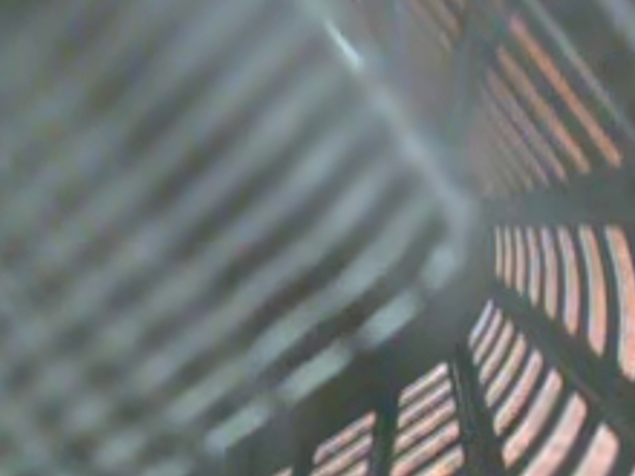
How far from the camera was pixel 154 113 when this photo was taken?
366mm

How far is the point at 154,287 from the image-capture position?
36.9 centimetres

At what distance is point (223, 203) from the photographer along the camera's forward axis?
0.363 metres

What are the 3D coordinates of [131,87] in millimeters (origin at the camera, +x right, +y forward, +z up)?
(-74, 368, 60)

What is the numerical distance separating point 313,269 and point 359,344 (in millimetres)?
33

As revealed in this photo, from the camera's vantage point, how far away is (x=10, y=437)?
382 mm

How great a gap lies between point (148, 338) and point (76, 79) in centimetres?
10.9

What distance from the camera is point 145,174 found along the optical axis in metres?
0.368

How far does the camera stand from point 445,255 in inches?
13.73

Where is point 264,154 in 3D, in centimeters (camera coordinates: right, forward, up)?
(-2.1, 36.0, 3.2)

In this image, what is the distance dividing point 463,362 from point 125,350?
13.3 cm

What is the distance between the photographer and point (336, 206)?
0.356 metres

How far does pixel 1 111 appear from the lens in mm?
377

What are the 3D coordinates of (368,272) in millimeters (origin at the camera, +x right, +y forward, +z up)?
(18, 355, -13)

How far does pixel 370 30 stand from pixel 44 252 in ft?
0.520

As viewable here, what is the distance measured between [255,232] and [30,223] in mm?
95

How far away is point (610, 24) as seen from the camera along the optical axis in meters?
0.100

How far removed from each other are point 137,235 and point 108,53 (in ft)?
0.242
